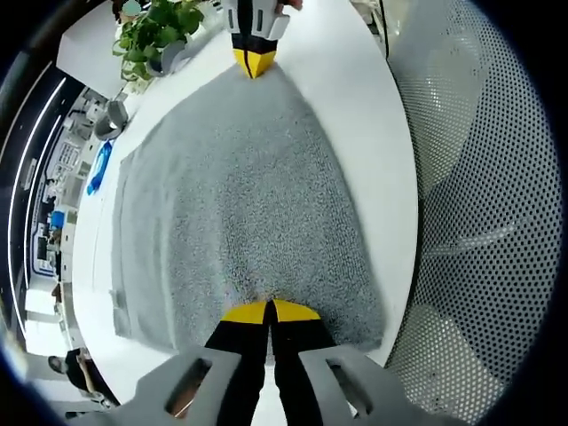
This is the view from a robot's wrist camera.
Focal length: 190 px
Operator: For my depth test, please say which of point (181, 75) and point (139, 161) is the farther object.
Robot: point (181, 75)
Operator: For my depth test, please say which of point (427, 153) and point (208, 212) is the farther object.
Robot: point (208, 212)
Operator: For my depth test, please say which of point (138, 328) and point (197, 309) is the farther object.
Robot: point (138, 328)
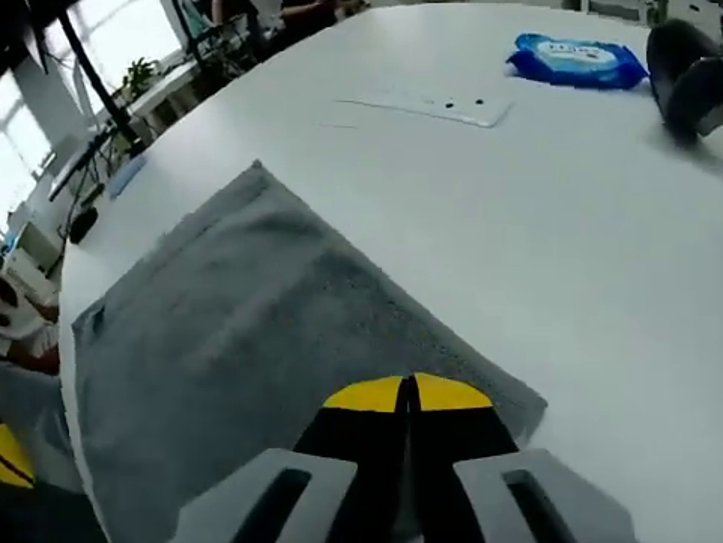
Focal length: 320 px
Operator: For my depth test, please say which of point (248, 310) and the white table located at (532, 229) is the farther object.
Robot: point (248, 310)
Operator: For my depth test, please say which of point (621, 133) and point (287, 66) is the farther object.
Robot: point (287, 66)
Operator: For my depth test, please say which of point (130, 188) and point (209, 408) is the farther object.
Robot: point (130, 188)
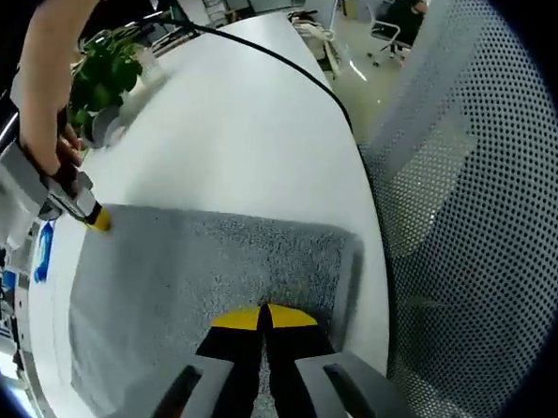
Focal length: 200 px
Operator: For my depth test, please say which of the grey towel located at (205, 270) and point (360, 103) is the farther object.
Robot: point (360, 103)
Operator: For my depth test, please say which of the white table located at (233, 110) and point (325, 315) is the farther object.
Robot: the white table located at (233, 110)
Operator: For my depth test, please say which of point (327, 98) and point (215, 242) is the farther object.
Robot: point (327, 98)
